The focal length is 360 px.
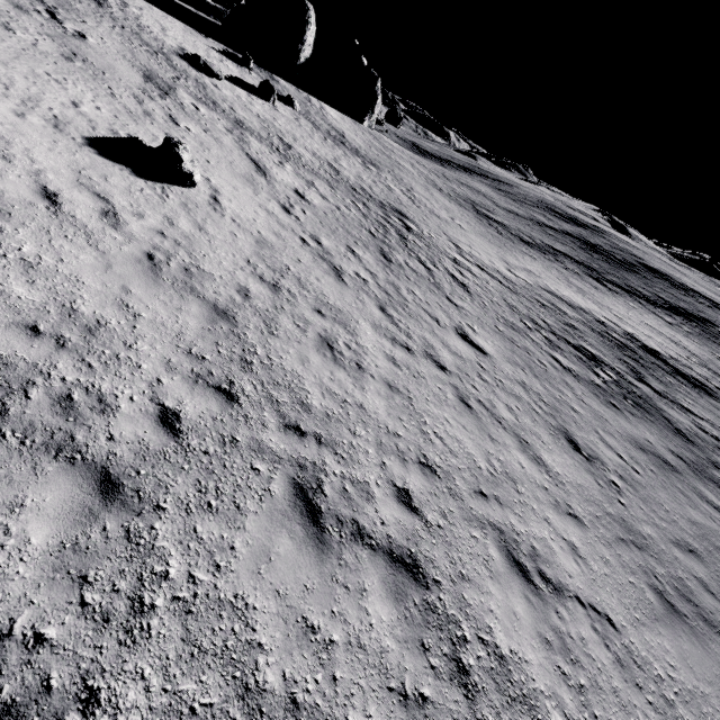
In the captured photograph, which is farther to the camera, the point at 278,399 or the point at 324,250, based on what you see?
the point at 324,250

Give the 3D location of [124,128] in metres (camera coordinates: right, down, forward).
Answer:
(-7.38, -7.24, 11.27)

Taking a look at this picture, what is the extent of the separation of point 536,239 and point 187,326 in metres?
44.1

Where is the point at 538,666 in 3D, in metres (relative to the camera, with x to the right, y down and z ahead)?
(2.64, 4.54, 5.34)

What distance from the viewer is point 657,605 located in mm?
7480

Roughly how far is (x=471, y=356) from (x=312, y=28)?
42732mm

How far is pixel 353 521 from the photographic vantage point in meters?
5.64

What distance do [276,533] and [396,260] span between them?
13456 mm

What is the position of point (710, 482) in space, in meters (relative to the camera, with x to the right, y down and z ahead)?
(12.72, 4.43, 13.06)

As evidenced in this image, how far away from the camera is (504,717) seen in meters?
4.63

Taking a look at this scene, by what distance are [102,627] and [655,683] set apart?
841 centimetres

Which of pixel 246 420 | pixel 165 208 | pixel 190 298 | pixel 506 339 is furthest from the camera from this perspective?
pixel 506 339

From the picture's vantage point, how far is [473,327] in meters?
14.4

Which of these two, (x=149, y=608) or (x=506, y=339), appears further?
(x=506, y=339)

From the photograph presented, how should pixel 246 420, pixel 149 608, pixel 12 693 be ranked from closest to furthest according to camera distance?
pixel 12 693 < pixel 149 608 < pixel 246 420

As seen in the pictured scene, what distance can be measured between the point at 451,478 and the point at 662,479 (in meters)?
9.21

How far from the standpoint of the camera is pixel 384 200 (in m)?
24.5

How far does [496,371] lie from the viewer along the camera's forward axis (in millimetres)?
12391

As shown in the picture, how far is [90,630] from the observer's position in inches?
134

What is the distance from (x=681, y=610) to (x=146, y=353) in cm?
1181

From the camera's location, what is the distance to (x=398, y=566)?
18.0ft

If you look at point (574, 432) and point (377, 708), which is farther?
point (574, 432)

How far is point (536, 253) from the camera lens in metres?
35.6
